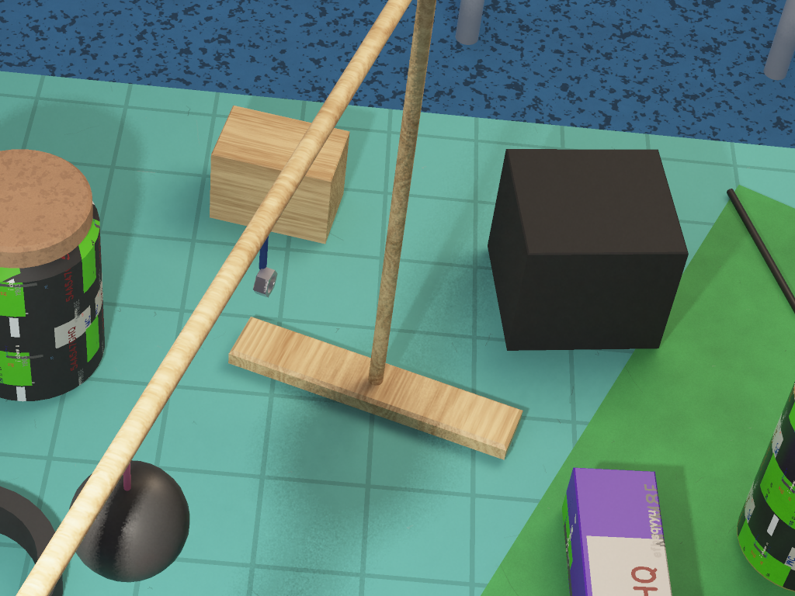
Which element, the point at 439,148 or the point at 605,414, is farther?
the point at 439,148

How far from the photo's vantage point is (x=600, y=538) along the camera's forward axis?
2.803ft

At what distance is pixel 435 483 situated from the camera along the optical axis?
3.000 ft

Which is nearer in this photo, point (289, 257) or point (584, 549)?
point (584, 549)

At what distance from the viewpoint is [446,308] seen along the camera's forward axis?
1.00 meters

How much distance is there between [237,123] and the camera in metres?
1.01

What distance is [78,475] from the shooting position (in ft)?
2.94

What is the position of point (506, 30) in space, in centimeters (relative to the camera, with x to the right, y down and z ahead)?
(13.4, -32.8, 213.6)

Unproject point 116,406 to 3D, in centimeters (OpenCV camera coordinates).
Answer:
(-15.0, 5.8, 92.9)

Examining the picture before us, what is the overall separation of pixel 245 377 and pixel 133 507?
39.6cm

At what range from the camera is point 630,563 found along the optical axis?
846mm

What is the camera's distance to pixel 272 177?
0.99m

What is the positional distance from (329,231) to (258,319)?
0.292ft

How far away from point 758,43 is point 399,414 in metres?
1.37

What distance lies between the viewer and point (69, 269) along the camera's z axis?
86.0cm

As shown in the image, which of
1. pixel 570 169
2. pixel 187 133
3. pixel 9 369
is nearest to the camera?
pixel 9 369

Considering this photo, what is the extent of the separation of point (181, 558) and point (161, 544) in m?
0.32
